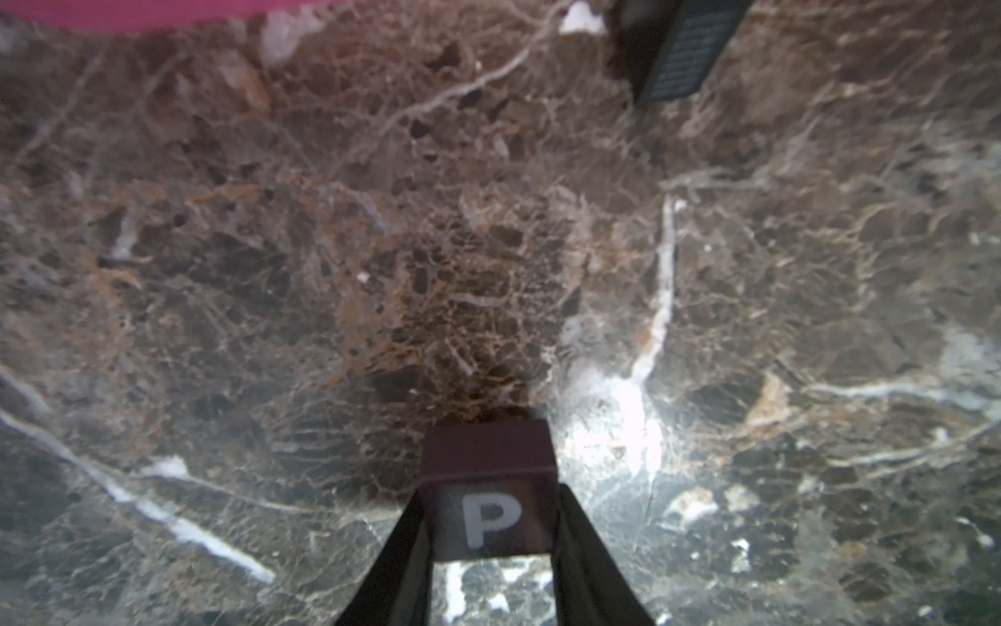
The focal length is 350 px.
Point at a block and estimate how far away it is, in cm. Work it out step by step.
Pixel: (488, 490)
Edge pixels: (419, 495), (558, 485)
Span in pixels = sqrt((558 - 419)**2 + (495 - 485)**2) = 139 px
True span ~ 3.1 cm
Depth = focal length * true span / span in pixels = 350 * 3.1 / 139 = 7.8 cm
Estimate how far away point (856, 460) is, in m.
0.101
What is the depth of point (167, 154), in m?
0.074
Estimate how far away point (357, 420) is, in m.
0.090
